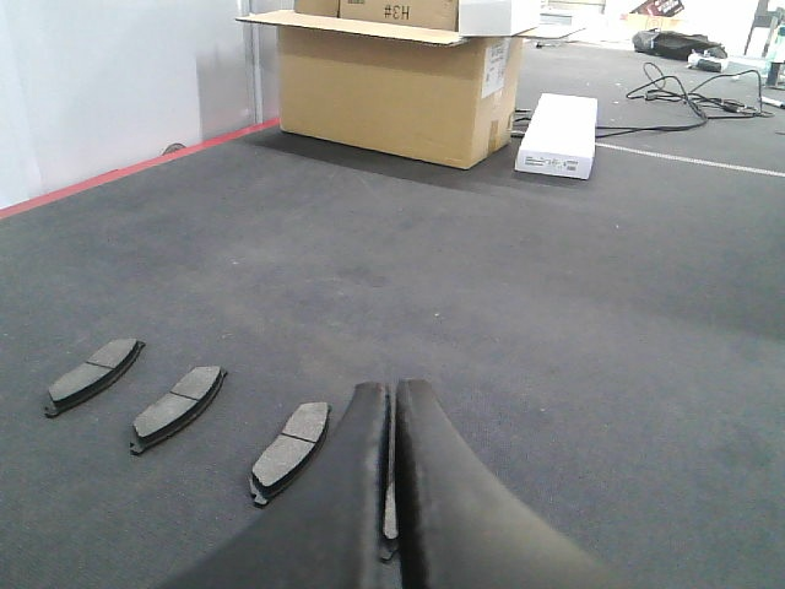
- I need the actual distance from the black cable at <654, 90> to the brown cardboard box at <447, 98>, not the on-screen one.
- 117.4 cm
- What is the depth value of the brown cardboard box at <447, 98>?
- 113.5 cm
